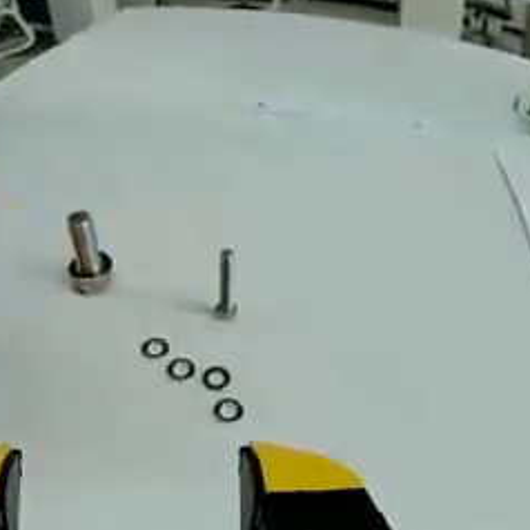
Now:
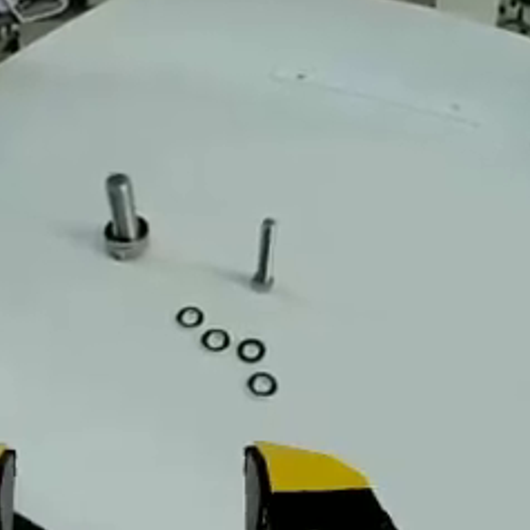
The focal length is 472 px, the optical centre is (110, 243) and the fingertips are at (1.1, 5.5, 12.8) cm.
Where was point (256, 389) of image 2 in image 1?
[222, 415]
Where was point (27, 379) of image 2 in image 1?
[1, 415]
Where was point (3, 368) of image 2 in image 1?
out of view
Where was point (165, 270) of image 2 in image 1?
[129, 303]
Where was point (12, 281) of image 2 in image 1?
out of view
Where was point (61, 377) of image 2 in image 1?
[32, 412]
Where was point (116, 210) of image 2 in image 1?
[79, 247]
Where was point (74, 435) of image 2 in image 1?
[53, 467]
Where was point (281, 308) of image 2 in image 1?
[245, 335]
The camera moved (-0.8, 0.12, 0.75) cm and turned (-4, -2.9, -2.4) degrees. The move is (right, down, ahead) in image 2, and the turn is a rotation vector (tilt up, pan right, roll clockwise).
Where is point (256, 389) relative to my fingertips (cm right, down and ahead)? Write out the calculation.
Same point in image 1: (222, 415)
Lens distortion: too large to triangulate
Depth by eye ≈ 27.2 cm
Right of the camera ≈ 9.0 cm
Down from the camera ≈ 9.0 cm
Offset = (right, down, depth) - fingertips = (9.0, 9.0, 27.2) - (1.1, 5.5, 12.8) = (7.9, 3.5, 14.4) cm
Is that point where the fingertips would close? no
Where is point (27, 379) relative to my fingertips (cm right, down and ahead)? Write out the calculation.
Same point in image 1: (1, 415)
Lens distortion: too large to triangulate
Depth by eye ≈ 30.2 cm
Right of the camera ≈ -5.5 cm
Down from the camera ≈ 9.1 cm
Offset = (right, down, depth) - fingertips = (-5.5, 9.1, 30.2) - (1.1, 5.5, 12.8) = (-6.6, 3.6, 17.4) cm
Is that point where the fingertips would close? no
